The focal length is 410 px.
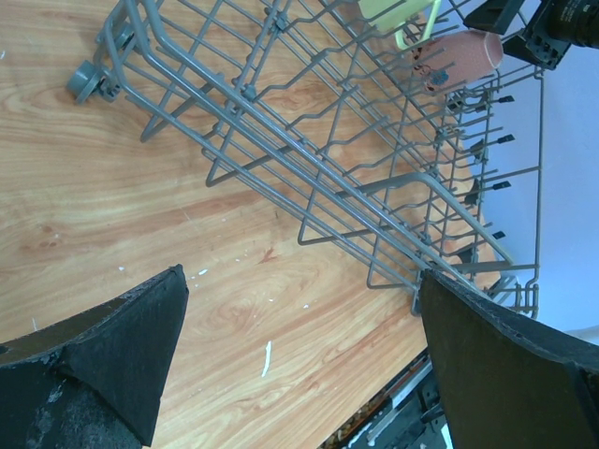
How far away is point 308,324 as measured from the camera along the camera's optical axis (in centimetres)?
43.2

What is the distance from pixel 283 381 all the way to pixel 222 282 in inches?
4.66

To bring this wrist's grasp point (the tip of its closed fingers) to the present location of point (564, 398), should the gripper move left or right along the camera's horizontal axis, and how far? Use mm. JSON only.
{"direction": "right", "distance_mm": 43}

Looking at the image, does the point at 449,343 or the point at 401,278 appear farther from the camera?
the point at 401,278

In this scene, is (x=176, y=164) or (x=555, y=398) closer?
(x=555, y=398)

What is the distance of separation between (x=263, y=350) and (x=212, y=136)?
0.212 m

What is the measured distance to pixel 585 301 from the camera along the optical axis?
2.398 ft

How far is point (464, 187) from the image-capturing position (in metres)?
0.673

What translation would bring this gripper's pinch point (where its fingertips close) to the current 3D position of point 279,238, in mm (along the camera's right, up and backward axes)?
(-23, 4, -278)

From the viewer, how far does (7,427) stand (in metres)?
0.060

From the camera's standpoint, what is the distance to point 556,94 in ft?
2.244

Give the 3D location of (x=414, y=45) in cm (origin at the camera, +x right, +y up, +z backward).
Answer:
(15.3, 23.9, -53.6)

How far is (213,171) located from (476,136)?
500 mm

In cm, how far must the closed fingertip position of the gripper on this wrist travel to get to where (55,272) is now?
22.5

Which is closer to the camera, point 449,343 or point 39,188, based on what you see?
point 449,343

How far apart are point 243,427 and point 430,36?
51.2 cm

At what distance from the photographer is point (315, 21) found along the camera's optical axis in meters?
0.525

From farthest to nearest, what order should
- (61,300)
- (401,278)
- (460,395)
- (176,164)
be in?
(401,278) > (176,164) > (61,300) > (460,395)

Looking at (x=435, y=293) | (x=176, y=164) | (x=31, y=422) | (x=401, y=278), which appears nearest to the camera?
(x=31, y=422)

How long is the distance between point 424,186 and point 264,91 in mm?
314

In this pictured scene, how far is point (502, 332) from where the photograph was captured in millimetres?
88

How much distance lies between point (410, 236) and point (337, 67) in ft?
1.031

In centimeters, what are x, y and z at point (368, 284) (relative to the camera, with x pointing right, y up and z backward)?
(7.9, -6.9, -46.2)

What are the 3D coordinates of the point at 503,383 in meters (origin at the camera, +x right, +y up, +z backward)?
(0.044, -0.035, -0.086)

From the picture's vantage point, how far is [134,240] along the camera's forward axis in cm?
32.9

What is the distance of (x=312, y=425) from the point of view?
16.22 inches

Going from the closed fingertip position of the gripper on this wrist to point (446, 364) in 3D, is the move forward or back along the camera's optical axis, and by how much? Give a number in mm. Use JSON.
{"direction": "back", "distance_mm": 30}
